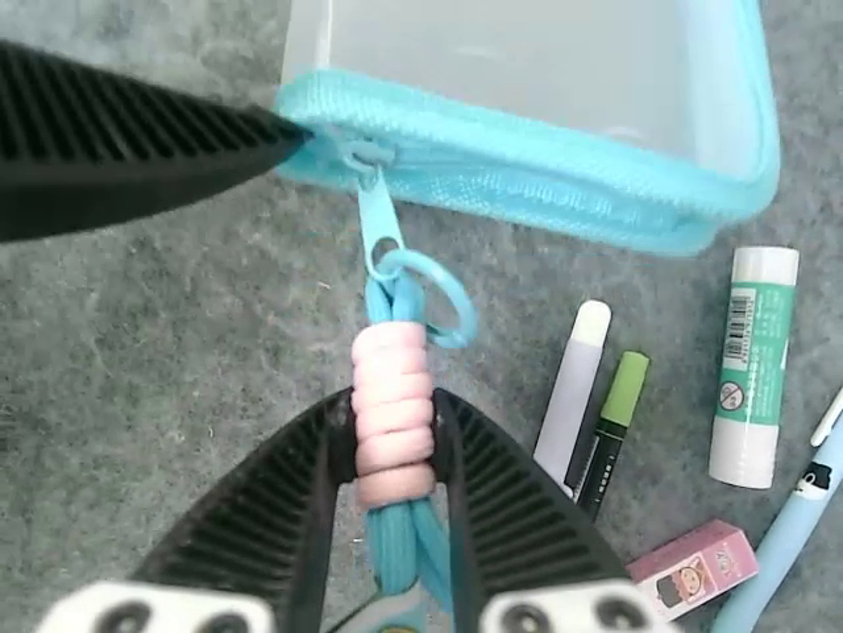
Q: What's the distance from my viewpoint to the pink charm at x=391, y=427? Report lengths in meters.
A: The depth is 0.118 m.
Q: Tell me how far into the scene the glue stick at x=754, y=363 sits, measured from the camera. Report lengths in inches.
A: 7.9 in.
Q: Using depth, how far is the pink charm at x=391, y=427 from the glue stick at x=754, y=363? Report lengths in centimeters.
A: It's about 14.3 cm.
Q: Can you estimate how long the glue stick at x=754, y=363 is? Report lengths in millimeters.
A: It's about 81 mm long.
